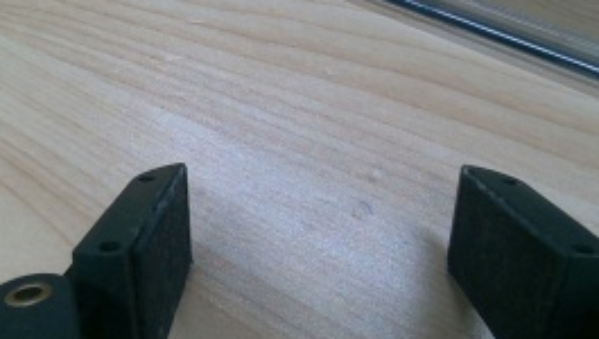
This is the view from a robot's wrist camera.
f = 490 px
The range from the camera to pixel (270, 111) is 12.6 centimetres.
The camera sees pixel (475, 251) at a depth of 8.4 centimetres.
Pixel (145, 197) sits 7.8 centimetres from the camera.
